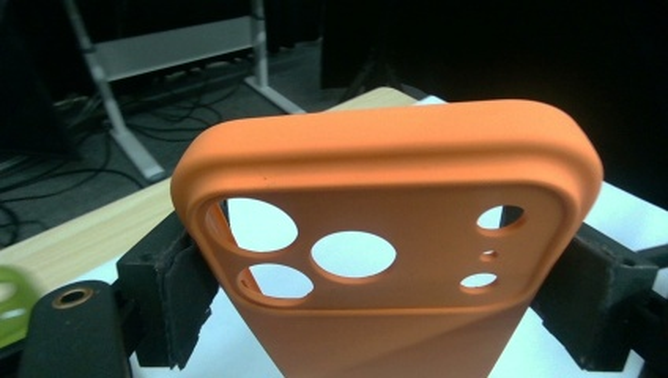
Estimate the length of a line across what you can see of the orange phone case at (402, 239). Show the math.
Actual span ≈ 7.1 cm
Endpoints: (194, 239), (569, 239)
Span in the image = 569 - 194 = 375 px
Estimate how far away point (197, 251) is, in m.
0.08
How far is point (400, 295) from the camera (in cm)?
7.7
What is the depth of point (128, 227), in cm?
36.7
